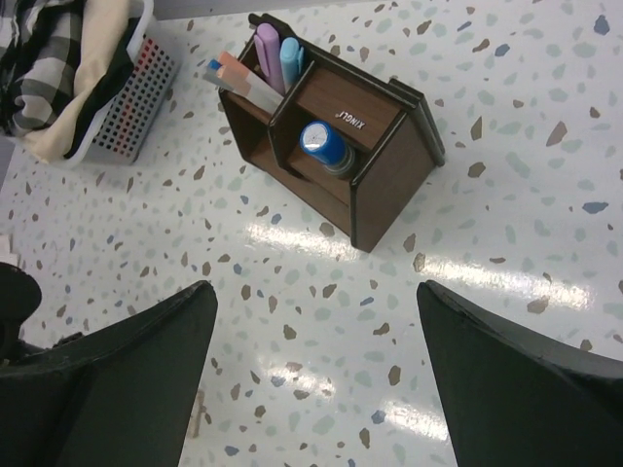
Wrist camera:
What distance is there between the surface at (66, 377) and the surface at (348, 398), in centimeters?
38.3 cm
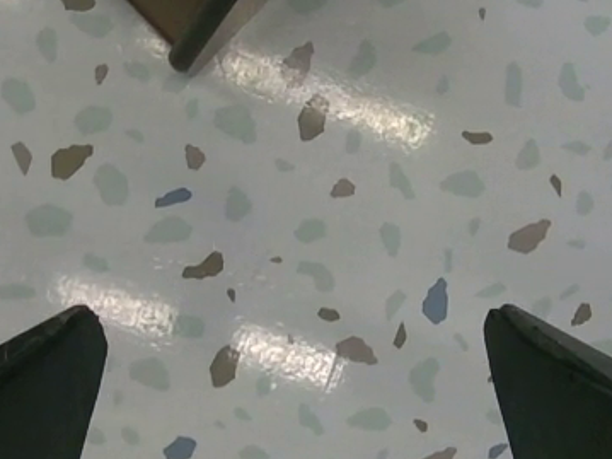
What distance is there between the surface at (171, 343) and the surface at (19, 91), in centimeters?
12.7 cm
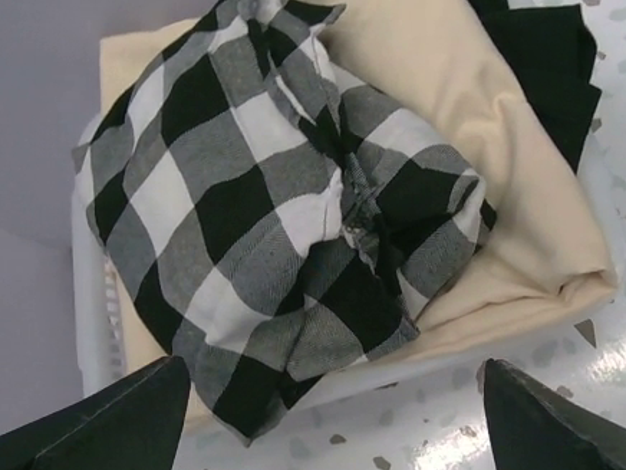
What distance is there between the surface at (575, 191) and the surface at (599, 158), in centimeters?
4.2 cm
